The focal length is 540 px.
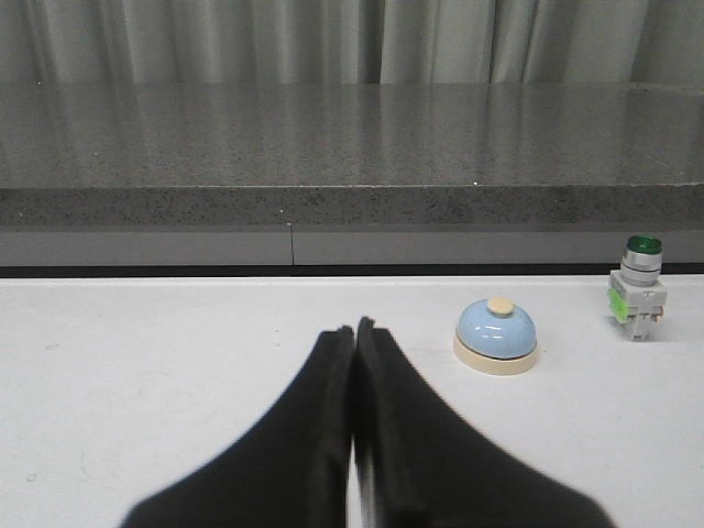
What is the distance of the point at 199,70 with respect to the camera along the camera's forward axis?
1092 millimetres

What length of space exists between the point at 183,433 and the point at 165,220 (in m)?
0.23

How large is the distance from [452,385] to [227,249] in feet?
0.86

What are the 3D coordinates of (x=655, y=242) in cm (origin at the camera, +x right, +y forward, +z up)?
(23.2, 41.8, -0.2)

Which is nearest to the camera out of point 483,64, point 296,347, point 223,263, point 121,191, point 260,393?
point 260,393

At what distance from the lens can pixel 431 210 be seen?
20.09 inches

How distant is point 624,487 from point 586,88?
2.811 feet

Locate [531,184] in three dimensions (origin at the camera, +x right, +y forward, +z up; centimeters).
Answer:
(16.6, 50.1, 5.1)

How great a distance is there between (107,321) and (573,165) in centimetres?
46.9

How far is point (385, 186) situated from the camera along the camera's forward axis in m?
0.50

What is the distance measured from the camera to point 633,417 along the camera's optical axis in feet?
1.19

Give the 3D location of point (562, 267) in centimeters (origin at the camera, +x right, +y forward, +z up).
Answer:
(20.9, 54.1, -2.8)

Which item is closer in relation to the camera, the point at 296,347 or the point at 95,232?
the point at 296,347

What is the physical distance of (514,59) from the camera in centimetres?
105.8

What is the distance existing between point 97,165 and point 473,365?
0.42 m

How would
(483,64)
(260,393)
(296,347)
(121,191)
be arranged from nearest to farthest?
(260,393) → (296,347) → (121,191) → (483,64)

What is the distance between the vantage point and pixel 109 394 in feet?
1.26

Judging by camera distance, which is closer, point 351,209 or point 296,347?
point 296,347

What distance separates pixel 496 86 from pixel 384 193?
0.64 meters

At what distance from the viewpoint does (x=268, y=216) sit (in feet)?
1.69

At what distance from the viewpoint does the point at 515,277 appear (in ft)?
1.77

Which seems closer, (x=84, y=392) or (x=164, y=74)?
(x=84, y=392)

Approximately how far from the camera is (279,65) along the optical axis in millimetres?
1085
